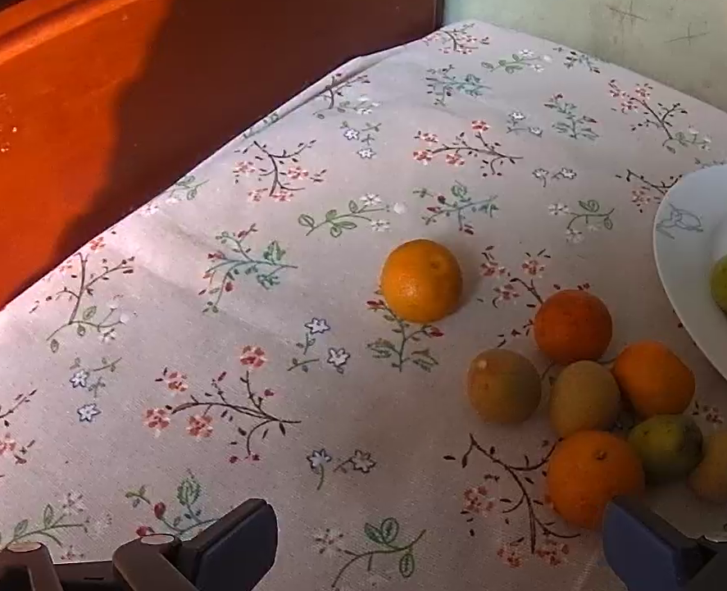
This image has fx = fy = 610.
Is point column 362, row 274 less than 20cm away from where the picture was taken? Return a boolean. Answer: false
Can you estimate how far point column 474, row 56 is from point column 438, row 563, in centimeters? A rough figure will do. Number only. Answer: 36
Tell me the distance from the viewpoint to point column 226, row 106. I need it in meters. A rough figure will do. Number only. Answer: 0.35
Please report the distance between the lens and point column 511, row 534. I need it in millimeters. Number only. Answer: 189
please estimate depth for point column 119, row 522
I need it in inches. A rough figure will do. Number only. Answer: 8
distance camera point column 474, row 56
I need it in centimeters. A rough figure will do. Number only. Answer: 43
